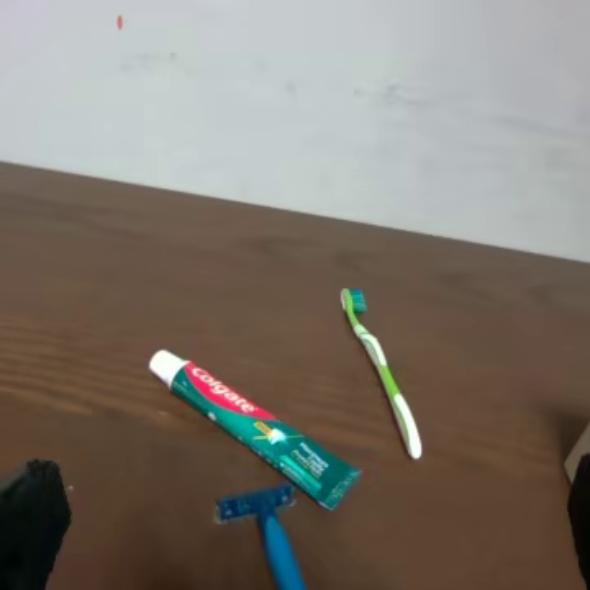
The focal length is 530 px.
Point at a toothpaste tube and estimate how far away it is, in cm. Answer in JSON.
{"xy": [322, 474], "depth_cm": 29.2}
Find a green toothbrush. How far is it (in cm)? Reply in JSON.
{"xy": [354, 305], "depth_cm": 44.8}
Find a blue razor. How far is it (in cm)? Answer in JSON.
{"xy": [256, 505], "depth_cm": 27.9}
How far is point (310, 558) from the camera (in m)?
0.262
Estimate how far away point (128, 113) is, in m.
0.566
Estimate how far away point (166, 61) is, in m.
0.535
